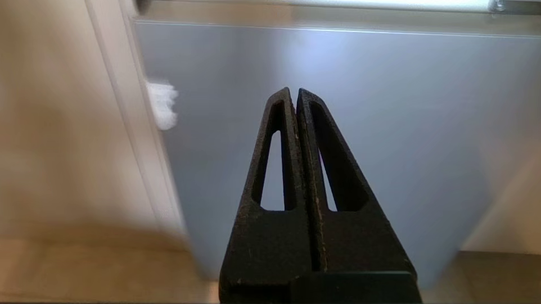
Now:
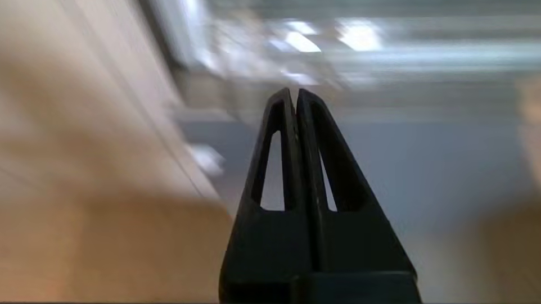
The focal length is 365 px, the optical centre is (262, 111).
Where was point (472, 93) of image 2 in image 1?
[411, 20]
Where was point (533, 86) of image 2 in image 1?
[464, 18]
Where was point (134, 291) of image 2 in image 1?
out of view
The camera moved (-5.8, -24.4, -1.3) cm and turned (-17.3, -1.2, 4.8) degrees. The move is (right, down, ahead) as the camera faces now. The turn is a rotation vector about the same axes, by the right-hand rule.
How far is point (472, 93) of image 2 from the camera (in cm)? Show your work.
Match in image 1: (411, 20)
Lens distortion: small
Corrected for the turn = (411, 20) rotated by (17.3, 1.2, -4.8) degrees = (428, -128)
Shift in y = -128 - 93 = -221 px
Pixels from centre = -128 - 111 = -239 px
Depth = (focal length × move down - pixels from centre × move ahead) / shift = (365 × (-24.4) - (-239) × (-1.3)) / (-221) = (-8906 - 310.7) / (-221) = -9216.7 / (-221) = 41.7 cm
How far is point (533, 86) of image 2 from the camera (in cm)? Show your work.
Match in image 1: (464, 18)
Lens distortion: small
Corrected for the turn = (464, 18) rotated by (17.3, 1.2, -4.8) degrees = (490, -137)
Shift in y = -137 - 86 = -223 px
Pixels from centre = -137 - 111 = -248 px
Depth = (focal length × move down - pixels from centre × move ahead) / shift = (365 × (-24.4) - (-248) × (-1.3)) / (-223) = (-8906 - 322.4) / (-223) = -9228.4 / (-223) = 41.4 cm
